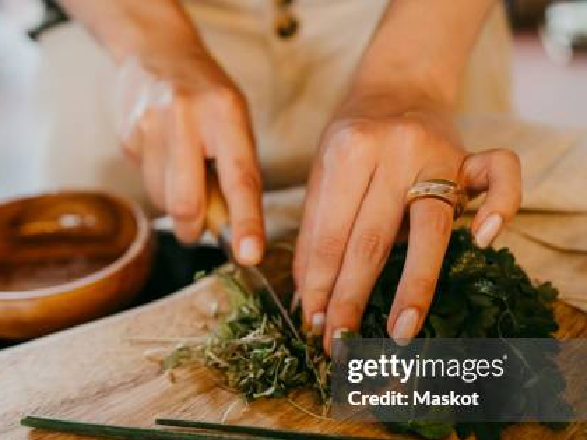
The z-distance from the camera to the knife at (225, 242) is 53 centimeters.
The z-distance from the camera to the cream fabric napkin at (584, 220) is 52 centimeters.
Measured in 3D, the distance from the knife at (225, 242) to the cream fabric napkin at (584, 220) is 17 centimeters.
From the viewpoint of this photo, the gold ring at (439, 193) is 46 centimeters away.
The wooden bowl at (42, 261) lies at roughly 57 centimeters from the camera.
Relative to the camera, the point at (352, 169) sits at a depth of 48 centimeters.
